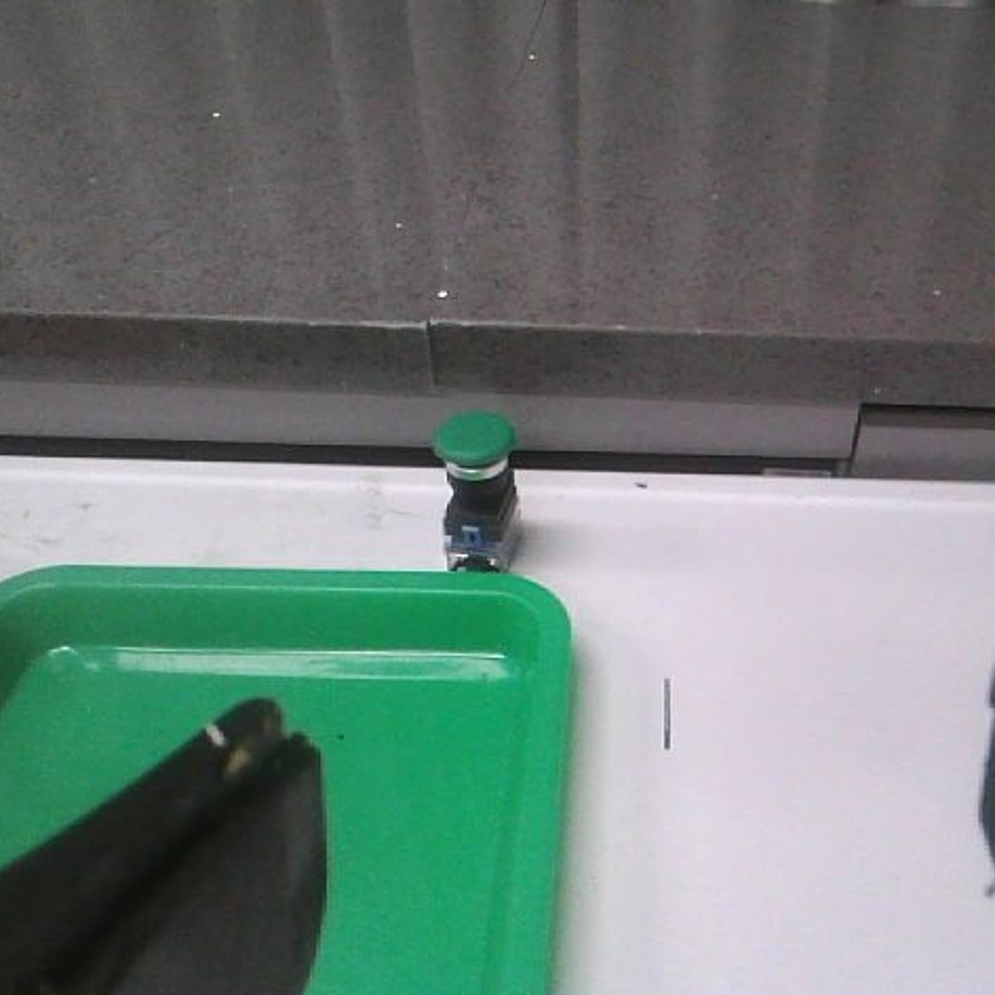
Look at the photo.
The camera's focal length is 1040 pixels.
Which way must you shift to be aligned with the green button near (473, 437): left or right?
Looks like left.
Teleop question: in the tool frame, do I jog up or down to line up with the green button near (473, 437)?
The gripper should go down.
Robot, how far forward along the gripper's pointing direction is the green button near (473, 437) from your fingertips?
Close to 358 mm.
